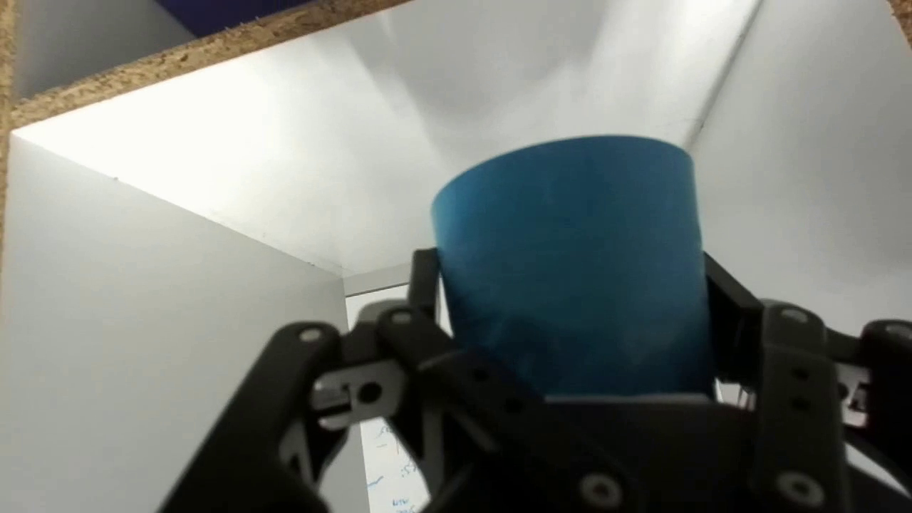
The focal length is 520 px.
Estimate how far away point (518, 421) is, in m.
0.08
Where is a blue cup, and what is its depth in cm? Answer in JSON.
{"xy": [577, 235], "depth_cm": 12.0}
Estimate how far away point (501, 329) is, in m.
0.12
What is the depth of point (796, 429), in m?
0.08
